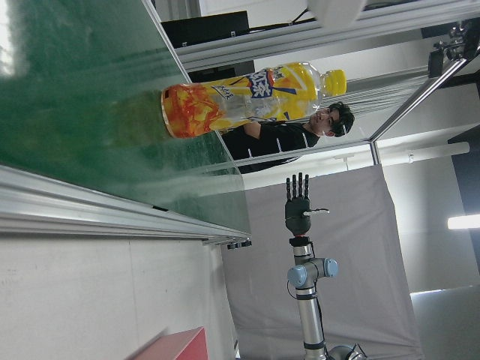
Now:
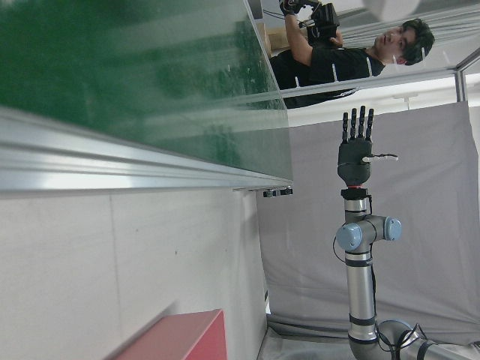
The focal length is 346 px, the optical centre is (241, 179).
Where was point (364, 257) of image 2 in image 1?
[310, 291]
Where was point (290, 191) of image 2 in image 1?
[249, 243]
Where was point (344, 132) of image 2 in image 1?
[288, 193]
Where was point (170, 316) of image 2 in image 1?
[164, 336]
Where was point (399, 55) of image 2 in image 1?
[329, 130]
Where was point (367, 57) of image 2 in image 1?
[304, 132]
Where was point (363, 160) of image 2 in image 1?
[304, 214]
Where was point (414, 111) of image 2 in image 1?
[342, 173]
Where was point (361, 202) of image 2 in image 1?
[305, 247]
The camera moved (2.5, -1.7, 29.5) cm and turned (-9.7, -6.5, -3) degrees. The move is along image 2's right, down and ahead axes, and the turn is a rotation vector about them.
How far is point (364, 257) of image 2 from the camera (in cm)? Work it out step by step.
Same point in image 1: (310, 291)
Lens distortion: small
With the camera's turn undone = (310, 291) rotated by (9.7, 6.5, 3) degrees = (344, 236)
Disparity in y = 236 - 257 = -21 px
Pixels from centre = 236 - 179 = 57 px
Depth = (focal length · move down - pixels from centre · move ahead) / disparity = (346 · (-1.7) - 57 · 29.5) / (-21) = (-588.2 - 1681.5) / (-21) = -2269.7 / (-21) = 108.1 cm
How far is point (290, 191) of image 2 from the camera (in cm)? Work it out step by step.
Same point in image 1: (249, 243)
Lens distortion: small
With the camera's turn undone = (249, 243) rotated by (9.7, 6.5, 3) degrees = (286, 185)
Disparity in y = 185 - 191 = -6 px, too small to triangulate
Depth ≈ 132.6 cm
